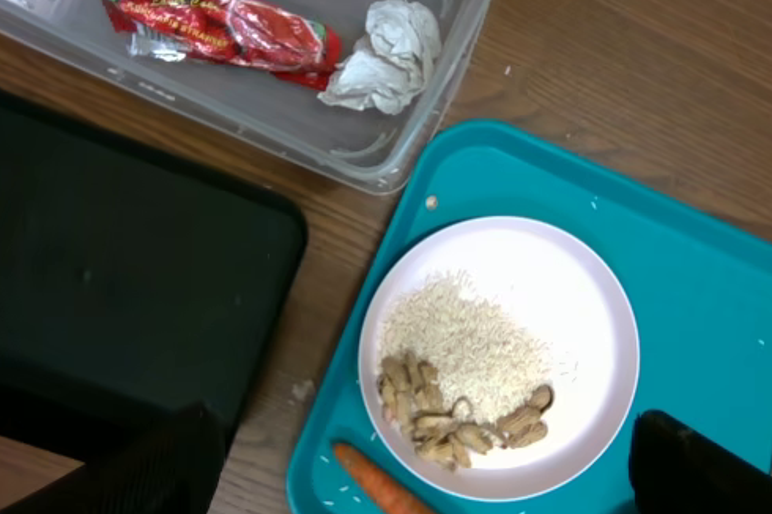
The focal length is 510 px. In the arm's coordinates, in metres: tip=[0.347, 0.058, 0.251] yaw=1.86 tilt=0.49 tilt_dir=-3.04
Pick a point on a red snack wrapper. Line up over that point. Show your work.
Red snack wrapper: at (191, 19)
Where the gripper would land: (387, 310)
Error right in the picture ≈ -0.121 m
Error up in the picture ≈ 0.175 m
Picture right, in the arm's axes = (cos(yaw), sin(yaw)) = (cos(1.86), sin(1.86)) = (-0.285, 0.958)
Picture up, in the arm's axes = (-sin(yaw), cos(yaw)) = (-0.958, -0.285)
Move = error right * picture right + error up * picture up = -0.121 * (-0.285, 0.958) + 0.175 * (-0.958, -0.285) = (-0.133, -0.166) m
Goal = tip + move = (0.347, 0.058) + (-0.133, -0.166) = (0.214, -0.108) m
Length of the move = sqrt((-0.133)^2 + (-0.166)^2) = 0.213 m
Lined up before moving (within 0.02 m)? 0.213 >= 0.02, so no
